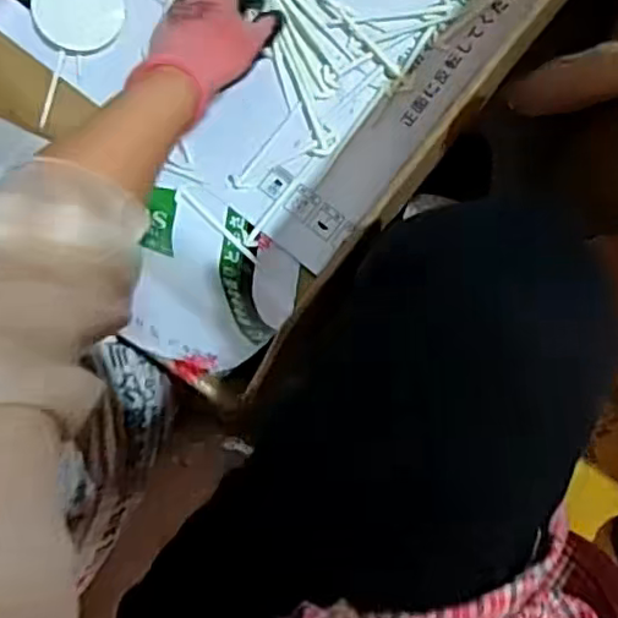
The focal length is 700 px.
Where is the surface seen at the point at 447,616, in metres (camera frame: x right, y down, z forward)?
(0.070, 0.145, 0.358)

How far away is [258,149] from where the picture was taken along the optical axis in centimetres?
73.1

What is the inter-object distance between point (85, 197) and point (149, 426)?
34.4cm

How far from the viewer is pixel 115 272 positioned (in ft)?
1.337

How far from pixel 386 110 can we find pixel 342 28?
95 millimetres

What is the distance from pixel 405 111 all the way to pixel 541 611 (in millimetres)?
469

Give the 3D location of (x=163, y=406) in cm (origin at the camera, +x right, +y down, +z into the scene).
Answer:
(-13.0, 8.4, 70.5)

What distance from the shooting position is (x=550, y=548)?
0.396 metres

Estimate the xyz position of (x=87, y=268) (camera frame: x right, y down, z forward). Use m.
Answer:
(-0.109, -0.024, 0.377)

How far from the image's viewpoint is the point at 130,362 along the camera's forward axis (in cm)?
67.2

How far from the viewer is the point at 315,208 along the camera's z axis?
2.403ft

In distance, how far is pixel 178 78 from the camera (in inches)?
18.13

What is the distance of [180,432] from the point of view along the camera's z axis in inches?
30.62

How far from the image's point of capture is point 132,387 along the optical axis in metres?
0.671

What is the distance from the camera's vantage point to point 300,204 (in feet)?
2.410
